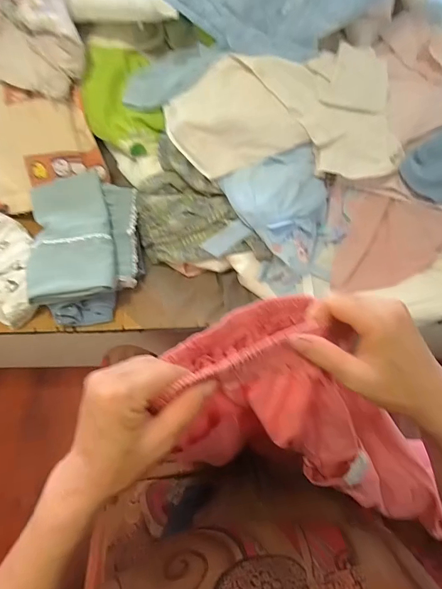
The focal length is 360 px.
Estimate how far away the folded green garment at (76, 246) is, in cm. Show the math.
Edge pixels: (85, 172), (84, 298)
Real size ≈ 24.4 cm
Size in pixels = √((85 - 84)² + (298 - 172)²) = 126 px
Depth = focal length · real size / size in pixels = 360 · 24.4 / 126 = 69.7 cm
